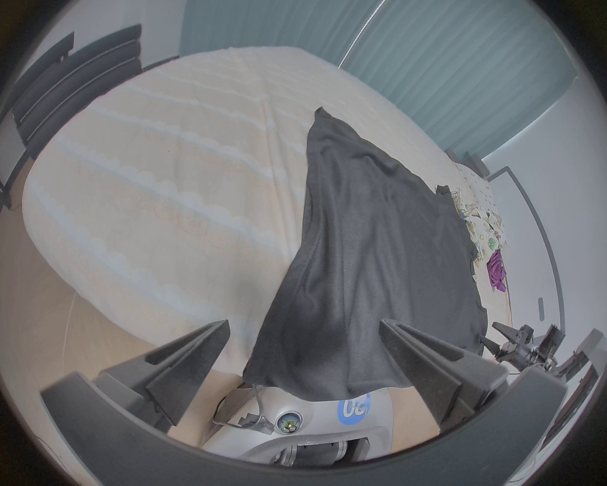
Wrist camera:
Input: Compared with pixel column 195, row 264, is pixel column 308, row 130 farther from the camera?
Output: yep
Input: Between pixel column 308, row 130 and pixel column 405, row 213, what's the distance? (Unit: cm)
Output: 21.3 cm
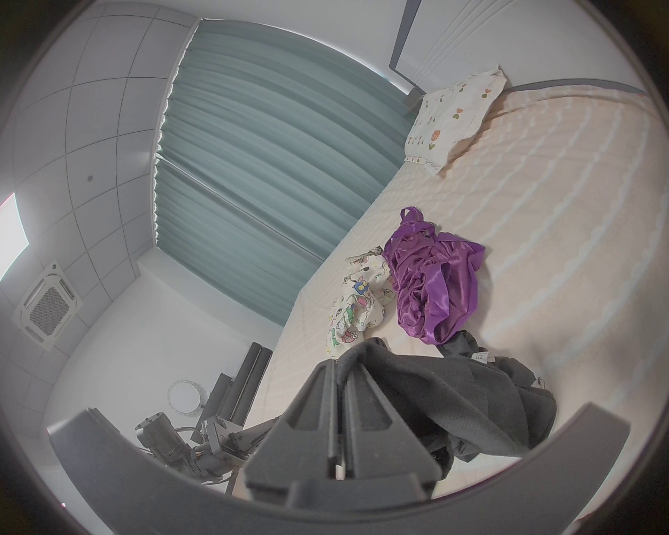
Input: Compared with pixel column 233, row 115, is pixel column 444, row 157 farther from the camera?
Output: nope
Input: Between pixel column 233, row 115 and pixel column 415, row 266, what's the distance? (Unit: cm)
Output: 196.9 cm
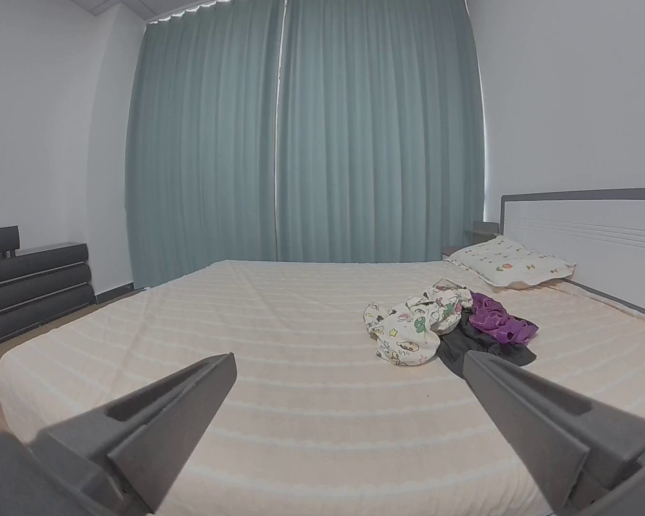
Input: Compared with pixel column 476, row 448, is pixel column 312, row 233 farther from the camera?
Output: yep
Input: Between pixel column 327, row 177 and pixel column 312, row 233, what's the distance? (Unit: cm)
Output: 45.9 cm
